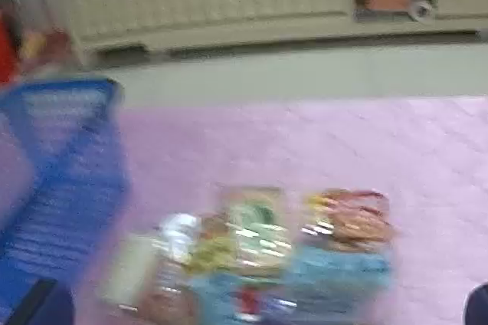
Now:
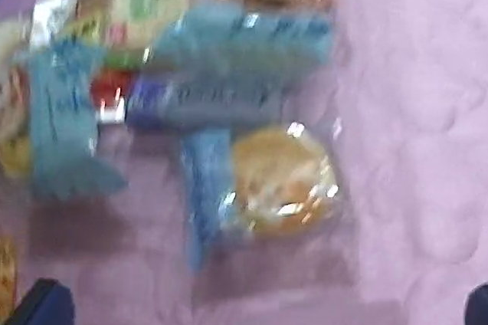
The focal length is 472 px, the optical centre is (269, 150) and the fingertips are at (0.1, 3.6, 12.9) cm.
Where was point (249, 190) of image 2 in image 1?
out of view
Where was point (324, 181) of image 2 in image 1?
out of view
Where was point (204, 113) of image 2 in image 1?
[312, 320]
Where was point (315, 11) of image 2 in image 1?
[376, 244]
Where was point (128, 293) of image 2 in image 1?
out of view
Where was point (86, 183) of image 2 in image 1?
out of view
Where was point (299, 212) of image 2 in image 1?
out of view
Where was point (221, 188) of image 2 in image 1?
out of view
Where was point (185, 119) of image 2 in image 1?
[300, 324]
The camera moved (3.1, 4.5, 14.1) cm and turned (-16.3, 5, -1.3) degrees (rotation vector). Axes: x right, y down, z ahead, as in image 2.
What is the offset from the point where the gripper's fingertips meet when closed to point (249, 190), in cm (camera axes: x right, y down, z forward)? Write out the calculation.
Match in image 1: out of view, so can't triangulate
Estimated depth ≈ 19.2 cm
Right of the camera = (x − centre x) × depth ÷ focal length = (249 − 269) × 19.2 ÷ 472 = -0.8 cm
Down from the camera = (y − centre y) × depth ÷ focal length = (190 − 150) × 19.2 ÷ 472 = 1.6 cm
Offset = (right, down, depth) − fingertips = (-0.8, 1.6, 19.2) − (0.1, 3.6, 12.9) = (-0.9, -2.0, 6.3) cm
If I closed now, would that point be between the fingertips? no
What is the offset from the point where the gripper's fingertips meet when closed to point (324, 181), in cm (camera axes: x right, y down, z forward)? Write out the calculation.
Match in image 1: out of view, so can't triangulate
Estimated depth ≈ 19.7 cm
Right of the camera = (x − centre x) × depth ÷ focal length = (324 − 269) × 19.7 ÷ 472 = 2.3 cm
Down from the camera = (y − centre y) × depth ÷ focal length = (181 − 150) × 19.7 ÷ 472 = 1.3 cm
Offset = (right, down, depth) − fingertips = (2.3, 1.3, 19.7) − (0.1, 3.6, 12.9) = (2.2, -2.3, 6.8) cm
If I closed now, would that point be between the fingertips? no
